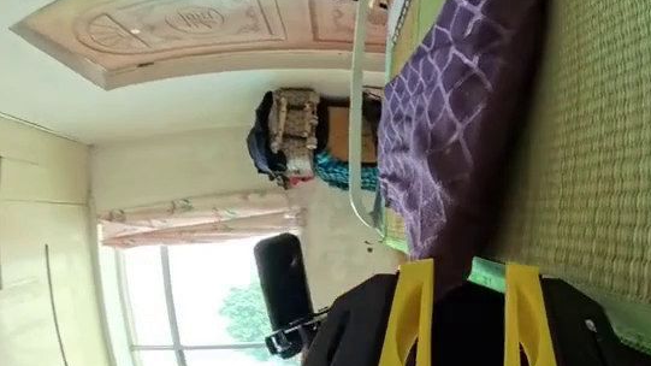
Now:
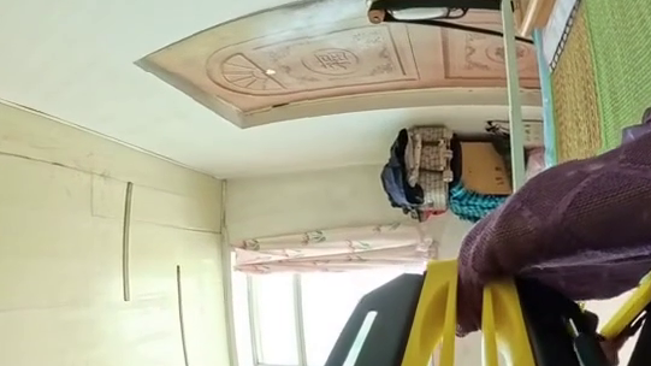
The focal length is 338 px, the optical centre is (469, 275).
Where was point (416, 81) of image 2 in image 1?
[283, 41]
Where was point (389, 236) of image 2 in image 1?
[255, 204]
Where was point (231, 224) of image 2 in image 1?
[97, 194]
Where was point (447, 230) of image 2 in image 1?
[316, 198]
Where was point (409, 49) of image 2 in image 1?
[276, 10]
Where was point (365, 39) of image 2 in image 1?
out of view
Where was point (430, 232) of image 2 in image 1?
[298, 200]
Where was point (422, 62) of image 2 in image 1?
[289, 22]
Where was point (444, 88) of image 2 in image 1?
[311, 50]
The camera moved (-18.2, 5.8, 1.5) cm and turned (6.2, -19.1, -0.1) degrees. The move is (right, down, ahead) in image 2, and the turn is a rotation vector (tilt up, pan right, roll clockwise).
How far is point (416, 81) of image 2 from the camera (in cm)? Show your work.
In image 1: (283, 41)
Lens distortion: too large to triangulate
Depth: about 220.5 cm
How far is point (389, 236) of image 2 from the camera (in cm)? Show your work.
In image 1: (255, 204)
Lens distortion: too large to triangulate
Depth: about 356.0 cm
